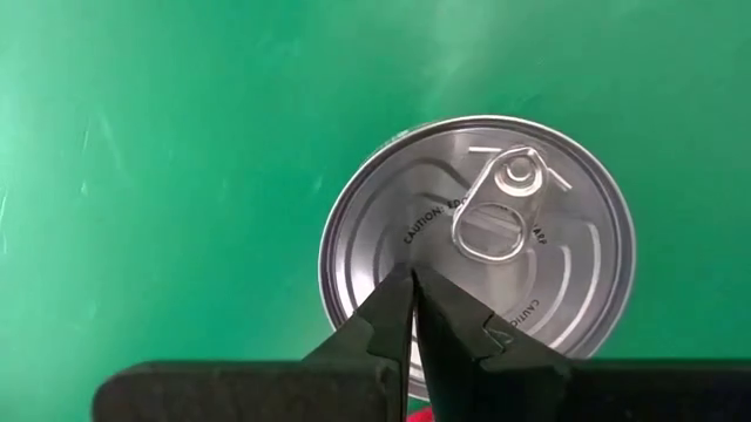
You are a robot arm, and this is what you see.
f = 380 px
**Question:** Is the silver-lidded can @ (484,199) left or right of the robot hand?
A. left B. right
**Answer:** B

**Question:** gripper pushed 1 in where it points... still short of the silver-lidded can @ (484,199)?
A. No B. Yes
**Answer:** A

